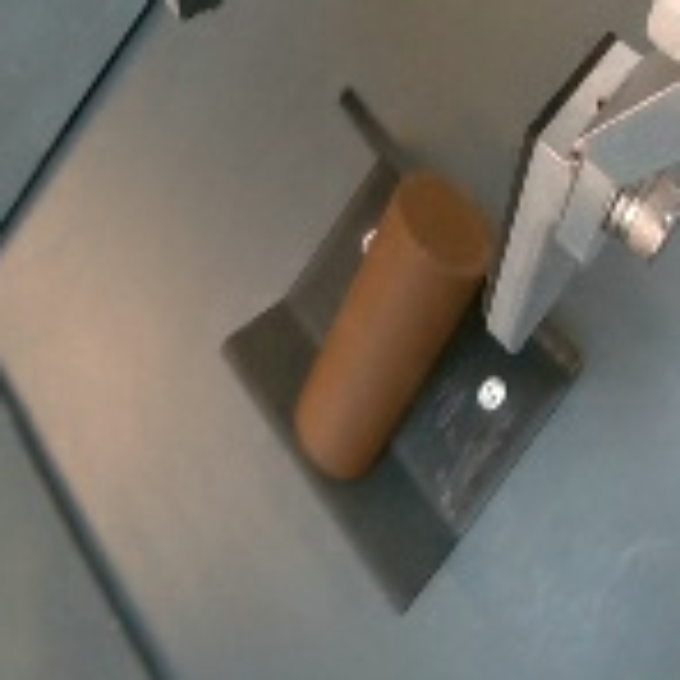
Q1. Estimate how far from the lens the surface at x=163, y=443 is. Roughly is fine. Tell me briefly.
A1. 38 cm.

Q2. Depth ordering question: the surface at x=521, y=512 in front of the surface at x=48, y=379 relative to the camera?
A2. yes

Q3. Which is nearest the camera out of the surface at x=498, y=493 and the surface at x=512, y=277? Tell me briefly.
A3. the surface at x=512, y=277

